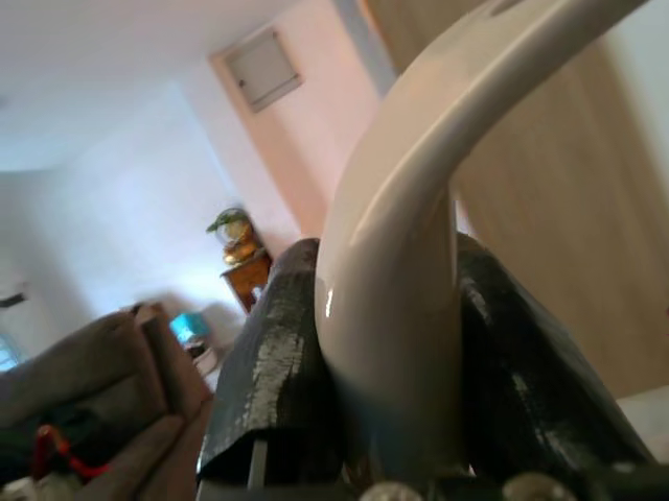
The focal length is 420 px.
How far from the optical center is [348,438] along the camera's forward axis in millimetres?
62

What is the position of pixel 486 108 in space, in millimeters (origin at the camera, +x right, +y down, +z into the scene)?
(28, -25, 76)

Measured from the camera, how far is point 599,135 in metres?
0.968

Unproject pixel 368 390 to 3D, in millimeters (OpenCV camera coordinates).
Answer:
(5, 21, 60)

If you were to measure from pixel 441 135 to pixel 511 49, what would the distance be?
17mm

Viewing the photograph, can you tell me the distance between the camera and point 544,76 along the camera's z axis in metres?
0.083

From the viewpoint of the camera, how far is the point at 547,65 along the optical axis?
2.96 inches

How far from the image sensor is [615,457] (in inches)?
2.55

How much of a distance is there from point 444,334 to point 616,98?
1.129m

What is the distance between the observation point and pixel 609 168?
0.979 m

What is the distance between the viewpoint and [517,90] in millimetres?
77

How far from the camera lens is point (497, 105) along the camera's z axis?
7.7 cm

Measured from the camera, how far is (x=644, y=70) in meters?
0.873

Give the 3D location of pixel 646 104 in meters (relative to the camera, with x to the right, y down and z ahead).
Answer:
(0.668, -0.299, 0.907)
